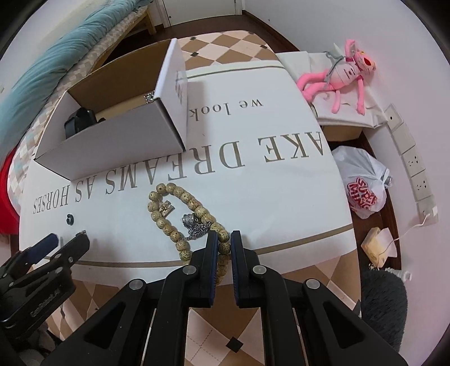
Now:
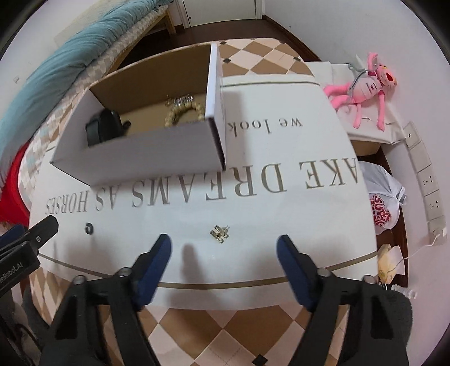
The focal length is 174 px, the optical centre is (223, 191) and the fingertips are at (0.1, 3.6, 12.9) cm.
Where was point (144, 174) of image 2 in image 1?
[114, 162]
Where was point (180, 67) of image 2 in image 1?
[146, 62]
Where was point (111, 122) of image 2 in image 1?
[87, 120]
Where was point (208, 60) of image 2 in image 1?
[166, 52]
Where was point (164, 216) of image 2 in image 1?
[132, 199]
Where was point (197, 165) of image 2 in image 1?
[158, 148]
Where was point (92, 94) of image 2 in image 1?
[69, 95]
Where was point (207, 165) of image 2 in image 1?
[168, 147]
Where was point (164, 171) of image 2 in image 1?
[132, 157]
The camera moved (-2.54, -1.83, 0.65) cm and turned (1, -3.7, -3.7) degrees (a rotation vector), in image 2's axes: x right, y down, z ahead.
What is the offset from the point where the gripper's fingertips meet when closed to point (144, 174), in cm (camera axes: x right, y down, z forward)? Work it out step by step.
Match in image 1: (114, 162)
Lens distortion: too large to triangulate
Depth ≈ 15.7 cm
Right of the camera ≈ -7.8 cm
Down from the camera ≈ -1.7 cm
Offset = (right, down, depth) - fingertips = (-7.8, -1.7, 15.7) - (0.1, 3.6, 12.9) = (-7.9, -5.3, 2.8) cm
Is that point where the fingertips would close? no
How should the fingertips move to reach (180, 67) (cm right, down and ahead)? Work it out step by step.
Match in image 1: (146, 62)
Lens distortion: too large to triangulate
Depth ≈ 15.6 cm
Right of the camera ≈ -4.9 cm
Down from the camera ≈ -14.2 cm
Offset = (right, down, depth) - fingertips = (-4.9, -14.2, 15.6) - (0.1, 3.6, 12.9) = (-5.0, -17.8, 2.7) cm
Is that point where the fingertips would close? no
